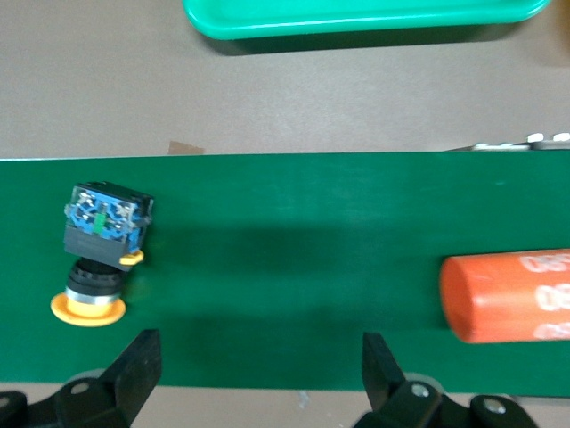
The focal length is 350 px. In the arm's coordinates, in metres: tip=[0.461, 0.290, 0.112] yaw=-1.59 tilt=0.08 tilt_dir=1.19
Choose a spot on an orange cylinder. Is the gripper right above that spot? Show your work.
Orange cylinder: at (508, 299)
Going straight down, the gripper lands at: (274, 305)
Error right in the image ≈ 0.123 m
Error up in the image ≈ 0.013 m
Image right, in the arm's axes = (cos(yaw), sin(yaw)) = (cos(-1.59), sin(-1.59)) = (-0.019, -1.000)
Image up, in the arm's axes = (-sin(yaw), cos(yaw)) = (1.000, -0.019)
Move = error right × image right + error up × image up = 0.123 × (-0.019, -1.000) + 0.013 × (1.000, -0.019) = (0.011, -0.123) m
Target = tip + move = (0.461, 0.290) + (0.011, -0.123) = (0.472, 0.167) m
Length of the move = √(0.011² + (-0.123)²) = 0.123 m
Lined up (within 0.02 m)? 0.123 ≥ 0.02, so no
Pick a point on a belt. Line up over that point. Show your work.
Belt: at (285, 276)
Going straight down, the gripper lands at: (274, 305)
Error right in the image ≈ 0.007 m
Error up in the image ≈ 0.018 m
Image right, in the arm's axes = (cos(yaw), sin(yaw)) = (cos(-1.59), sin(-1.59)) = (-0.019, -1.000)
Image up, in the arm's axes = (-sin(yaw), cos(yaw)) = (1.000, -0.019)
Move = error right × image right + error up × image up = 0.007 × (-0.019, -1.000) + 0.018 × (1.000, -0.019) = (0.018, -0.007) m
Target = tip + move = (0.461, 0.290) + (0.018, -0.007) = (0.479, 0.283) m
Length of the move = √(0.018² + (-0.007)²) = 0.019 m
Lined up to begin with (within 0.02 m)? 0.019 < 0.02, so yes
